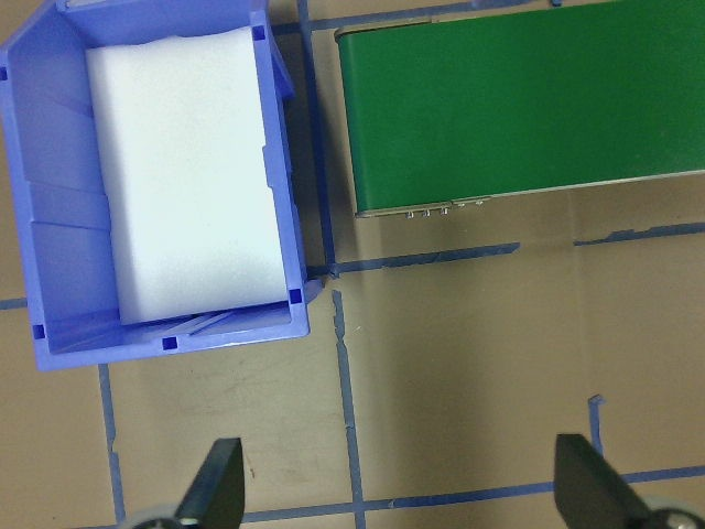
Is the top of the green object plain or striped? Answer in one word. Plain
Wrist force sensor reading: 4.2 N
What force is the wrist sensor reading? The wrist force sensor reads 4.2 N.
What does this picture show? A blue plastic bin with a white sheet or pad in it and a green box-like object sit on a brown surface marked with blue tape, with two dark gripper fingers at the bottom edge.
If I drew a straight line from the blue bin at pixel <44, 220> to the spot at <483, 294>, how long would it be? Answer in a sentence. The 3D distance between the blue bin at pixel <44, 220> and the spot at <483, 294> comes to 38.5 cm.
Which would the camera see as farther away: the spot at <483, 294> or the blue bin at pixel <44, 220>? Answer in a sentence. Of the pair the spot at <483, 294> and the blue bin at pixel <44, 220>, the one farther out is the spot at <483, 294>.
